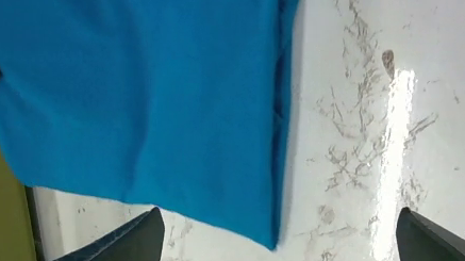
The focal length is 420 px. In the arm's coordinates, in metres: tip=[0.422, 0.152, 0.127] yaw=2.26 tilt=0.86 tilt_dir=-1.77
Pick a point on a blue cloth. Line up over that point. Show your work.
Blue cloth: pixel (138, 38)
Going straight down, the gripper lands at: (398, 160)
Offset right in the picture ≈ -0.159 m
Offset up in the picture ≈ 0.071 m
Picture right, in the arm's axes = (cos(yaw), sin(yaw)) = (cos(2.26), sin(2.26)) = (-0.636, 0.772)
Picture up, in the arm's axes = (-sin(yaw), cos(yaw)) = (-0.772, -0.636)
Move = offset right × picture right + offset up × picture up = -0.159 × (-0.636, 0.772) + 0.071 × (-0.772, -0.636) = (0.046, -0.168) m
Target = tip + move = (0.422, 0.152) + (0.046, -0.168) = (0.468, -0.016) m
Distance to move = √(0.046² + (-0.168)²) = 0.174 m
Lined up before moving (within 0.02 m)? 0.174 ≥ 0.02, so no
